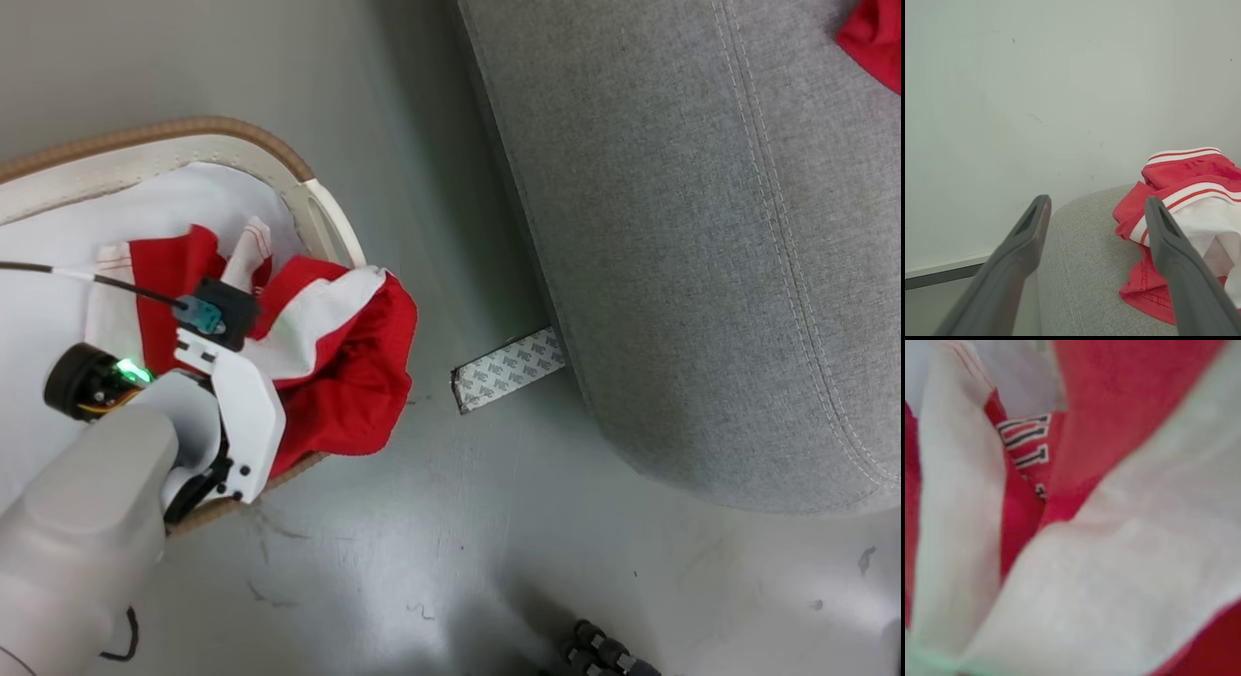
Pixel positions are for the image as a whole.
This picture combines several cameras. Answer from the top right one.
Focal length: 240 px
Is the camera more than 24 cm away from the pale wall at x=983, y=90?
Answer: yes
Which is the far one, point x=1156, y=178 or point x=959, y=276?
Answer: Farther: point x=959, y=276
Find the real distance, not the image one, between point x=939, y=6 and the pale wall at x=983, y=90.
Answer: Close to 15.8 cm.
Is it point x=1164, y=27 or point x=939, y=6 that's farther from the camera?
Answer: Point x=1164, y=27 is further away.
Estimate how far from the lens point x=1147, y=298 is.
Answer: It's about 19.6 cm away.
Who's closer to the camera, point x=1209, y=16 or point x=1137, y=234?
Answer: Point x=1137, y=234.
